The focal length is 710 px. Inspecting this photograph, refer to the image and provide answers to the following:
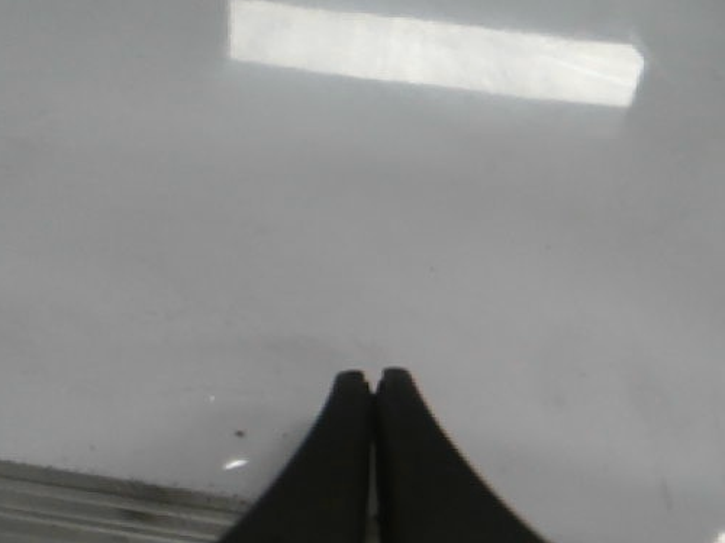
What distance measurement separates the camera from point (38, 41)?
166 mm

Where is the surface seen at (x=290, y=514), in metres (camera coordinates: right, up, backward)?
(-0.007, -0.025, -0.076)

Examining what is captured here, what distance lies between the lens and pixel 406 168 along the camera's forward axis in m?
0.172

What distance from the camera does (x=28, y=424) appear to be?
0.510ft

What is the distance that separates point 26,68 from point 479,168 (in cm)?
10.9

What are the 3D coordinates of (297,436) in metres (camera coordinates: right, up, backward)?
(-0.014, -0.036, -0.161)

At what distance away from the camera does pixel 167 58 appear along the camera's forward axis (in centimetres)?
16.9

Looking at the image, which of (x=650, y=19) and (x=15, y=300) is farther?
(x=650, y=19)

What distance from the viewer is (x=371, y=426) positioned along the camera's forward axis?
0.097 metres

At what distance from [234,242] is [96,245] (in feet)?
0.100

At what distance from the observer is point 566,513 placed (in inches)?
6.50

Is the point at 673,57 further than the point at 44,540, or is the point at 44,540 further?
the point at 673,57

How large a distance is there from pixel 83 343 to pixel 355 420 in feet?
0.290

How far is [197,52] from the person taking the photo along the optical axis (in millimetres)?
170

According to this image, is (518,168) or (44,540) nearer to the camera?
(44,540)

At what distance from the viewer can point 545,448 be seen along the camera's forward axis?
0.544ft

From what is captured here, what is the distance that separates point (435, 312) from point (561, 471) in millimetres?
46

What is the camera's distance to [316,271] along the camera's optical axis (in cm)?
16.8

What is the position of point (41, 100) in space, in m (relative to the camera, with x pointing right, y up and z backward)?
(-0.074, 0.040, -0.165)

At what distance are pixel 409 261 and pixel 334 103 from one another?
0.043 m
